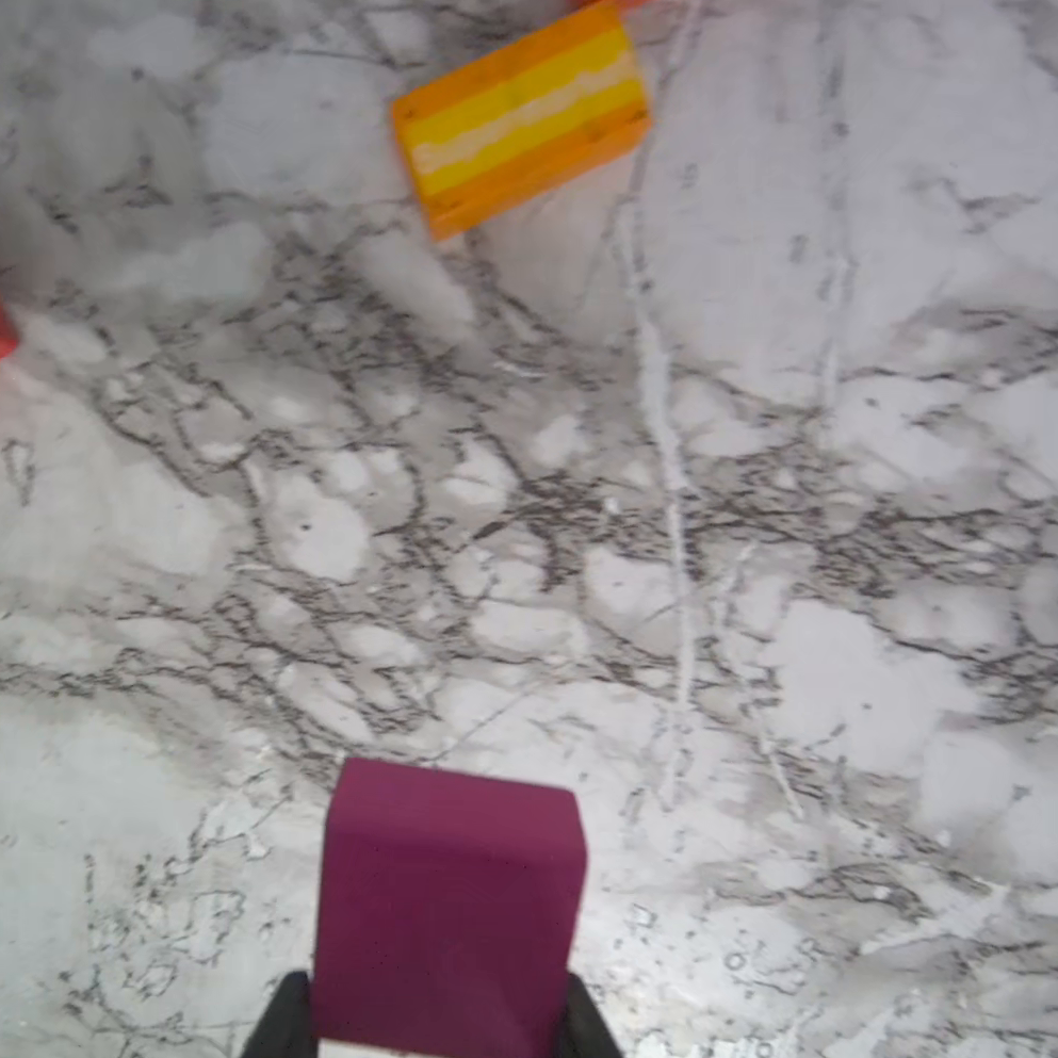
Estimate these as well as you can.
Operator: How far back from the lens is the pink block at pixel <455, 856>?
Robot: 0.080 m from the camera.
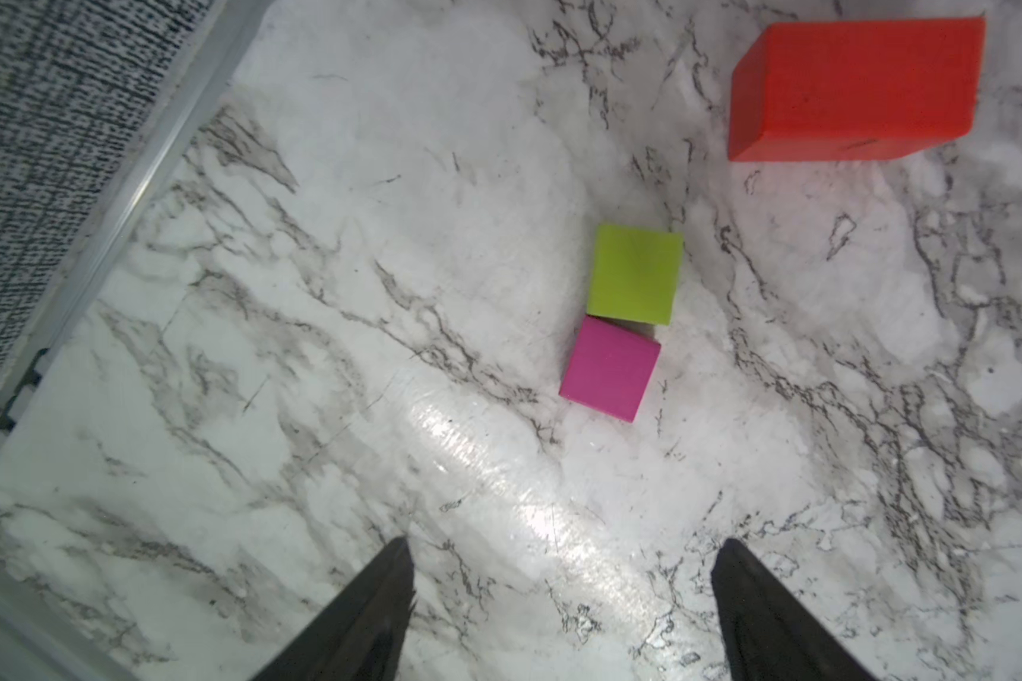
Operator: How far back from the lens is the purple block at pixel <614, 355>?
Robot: 0.146 m from the camera.
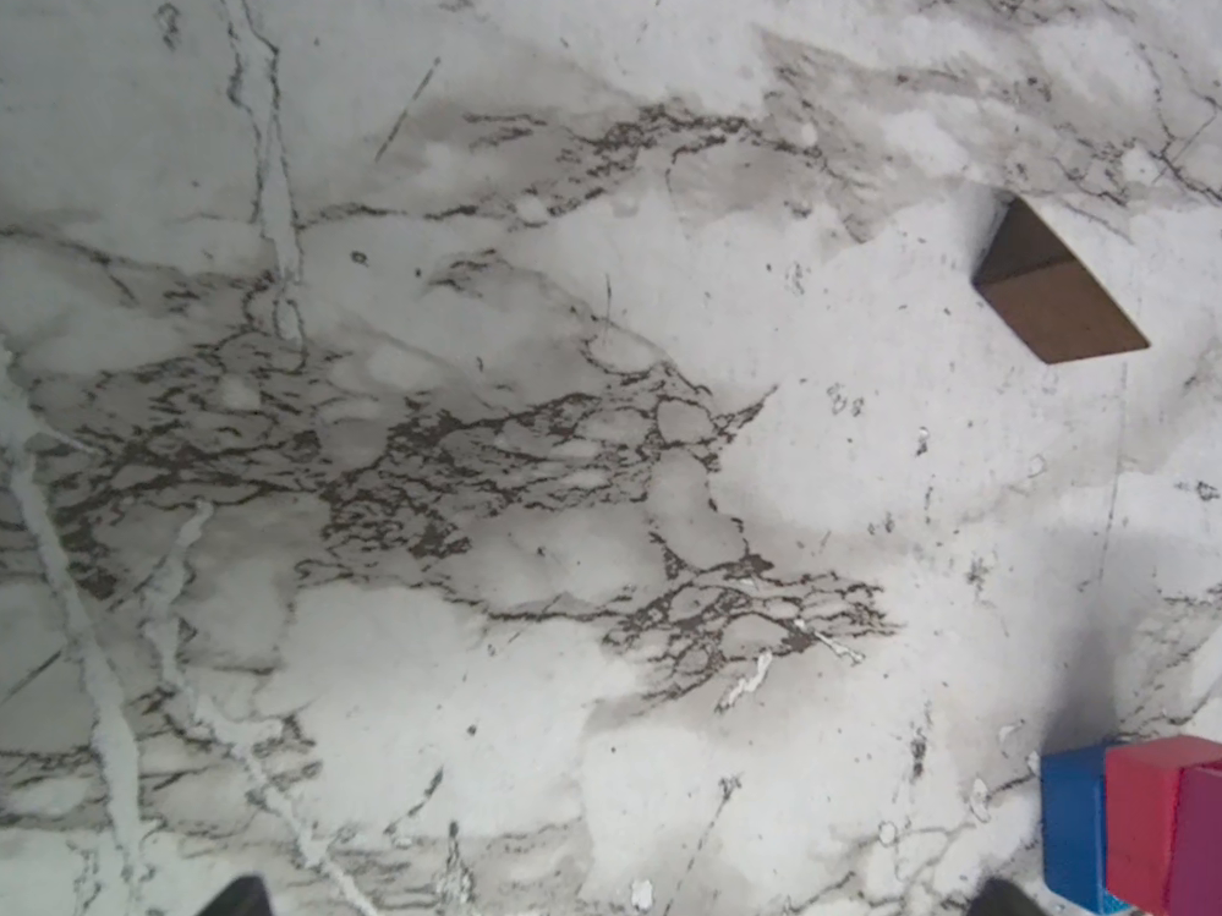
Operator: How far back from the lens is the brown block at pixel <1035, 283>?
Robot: 0.182 m from the camera.
